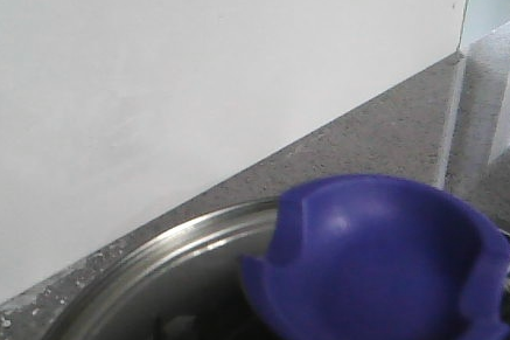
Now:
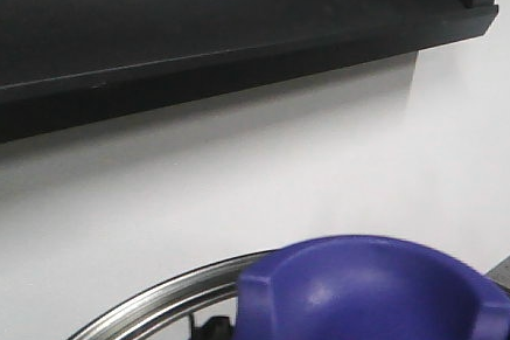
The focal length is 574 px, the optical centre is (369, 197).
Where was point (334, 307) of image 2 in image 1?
moved
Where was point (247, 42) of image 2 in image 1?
out of view
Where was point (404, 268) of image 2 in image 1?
moved
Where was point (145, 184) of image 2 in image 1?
out of view
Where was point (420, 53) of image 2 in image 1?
out of view
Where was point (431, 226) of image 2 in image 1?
[259, 38]
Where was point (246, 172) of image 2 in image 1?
out of view
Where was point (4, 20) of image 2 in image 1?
out of view
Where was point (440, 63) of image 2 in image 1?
out of view
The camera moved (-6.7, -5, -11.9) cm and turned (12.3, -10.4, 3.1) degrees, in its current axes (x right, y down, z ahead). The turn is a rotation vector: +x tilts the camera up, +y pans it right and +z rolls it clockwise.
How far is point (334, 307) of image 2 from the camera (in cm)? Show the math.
Same point in image 1: it moved, so can't triangulate
Estimated depth ≈ 11.5 cm
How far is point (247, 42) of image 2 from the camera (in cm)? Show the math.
Same point in image 1: out of view, so can't triangulate
Estimated depth ≈ 29.2 cm
